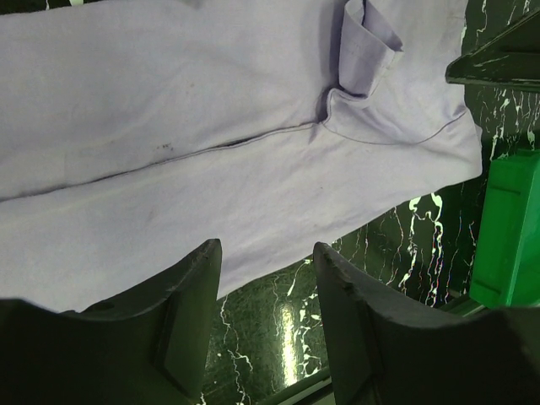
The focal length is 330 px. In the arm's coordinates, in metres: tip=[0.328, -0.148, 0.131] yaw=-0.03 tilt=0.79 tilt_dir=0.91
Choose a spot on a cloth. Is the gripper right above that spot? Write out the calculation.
Cloth: pixel (130, 96)
Spot straight below the gripper: (187, 195)
Error right in the image ≈ -0.035 m
Error up in the image ≈ 0.070 m
Image right, in the arm's axes = (cos(yaw), sin(yaw)) = (cos(-0.03), sin(-0.03)) = (1.000, -0.030)
Image up, in the arm's axes = (-sin(yaw), cos(yaw)) = (0.030, 1.000)
Move = error right · image right + error up · image up = -0.035 · (1.000, -0.030) + 0.070 · (0.030, 1.000) = (-0.033, 0.071) m
Goal = tip + move = (0.328, -0.148) + (-0.033, 0.071) = (0.295, -0.077) m
Distance to move = √((-0.033)² + 0.071²) = 0.078 m
Lined up (within 0.02 m)? 0.078 ≥ 0.02, so no
